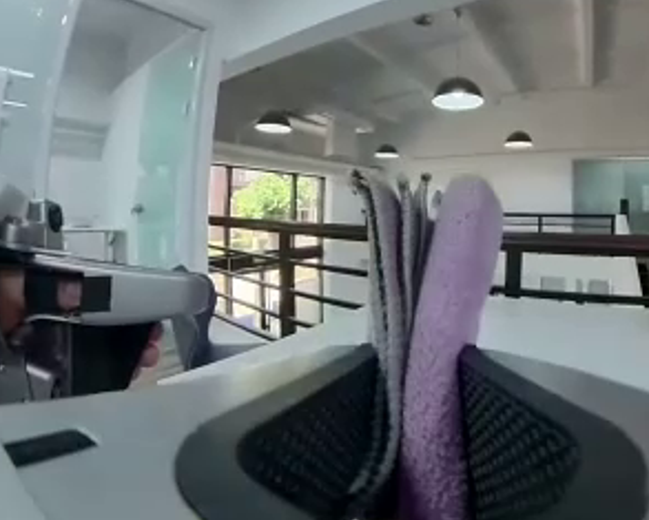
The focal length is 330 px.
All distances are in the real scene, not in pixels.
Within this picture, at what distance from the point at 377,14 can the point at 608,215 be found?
5745 mm

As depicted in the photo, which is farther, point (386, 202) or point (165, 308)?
point (165, 308)

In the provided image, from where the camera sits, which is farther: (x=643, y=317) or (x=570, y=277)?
(x=570, y=277)

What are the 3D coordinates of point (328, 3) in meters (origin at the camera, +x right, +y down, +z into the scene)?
(-0.061, -1.515, 1.672)

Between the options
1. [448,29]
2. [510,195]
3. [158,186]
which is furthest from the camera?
[510,195]

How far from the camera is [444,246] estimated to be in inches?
4.09

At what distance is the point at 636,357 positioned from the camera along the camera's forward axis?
55.5 cm

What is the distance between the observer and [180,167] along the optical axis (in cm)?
246.7

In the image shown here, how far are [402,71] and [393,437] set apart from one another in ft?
18.753

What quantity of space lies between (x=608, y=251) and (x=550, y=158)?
564.3cm

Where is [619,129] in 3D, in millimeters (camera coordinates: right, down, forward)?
(5181, -2175, 4123)

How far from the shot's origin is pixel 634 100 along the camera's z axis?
3.810 metres

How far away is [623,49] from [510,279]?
17.235ft

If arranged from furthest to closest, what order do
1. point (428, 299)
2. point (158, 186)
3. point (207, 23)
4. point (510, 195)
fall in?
point (510, 195)
point (158, 186)
point (207, 23)
point (428, 299)

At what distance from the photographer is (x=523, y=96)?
5157 millimetres

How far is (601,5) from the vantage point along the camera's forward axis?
2.395m

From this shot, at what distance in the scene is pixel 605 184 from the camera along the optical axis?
464.6cm

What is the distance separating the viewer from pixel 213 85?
2.373 m

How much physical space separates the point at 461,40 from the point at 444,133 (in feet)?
8.381

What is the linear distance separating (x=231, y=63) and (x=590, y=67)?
216.78 inches

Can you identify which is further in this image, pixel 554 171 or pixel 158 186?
pixel 554 171

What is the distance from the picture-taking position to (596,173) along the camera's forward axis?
4.717 m

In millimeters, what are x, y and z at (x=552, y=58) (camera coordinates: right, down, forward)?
(3594, -3231, 3906)
